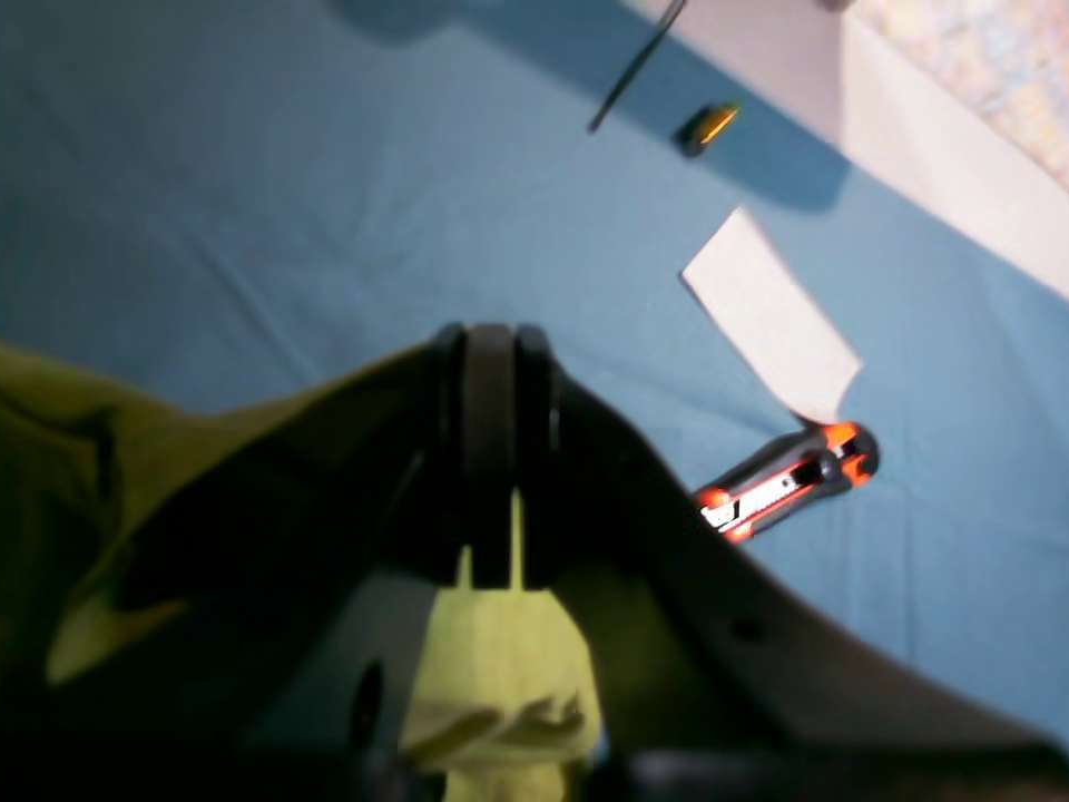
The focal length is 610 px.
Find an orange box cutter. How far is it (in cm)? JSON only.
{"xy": [813, 463], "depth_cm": 35.1}
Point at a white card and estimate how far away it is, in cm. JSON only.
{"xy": [803, 360], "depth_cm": 39.0}
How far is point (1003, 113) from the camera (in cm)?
61.1
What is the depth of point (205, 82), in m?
0.252
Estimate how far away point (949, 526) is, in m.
0.422
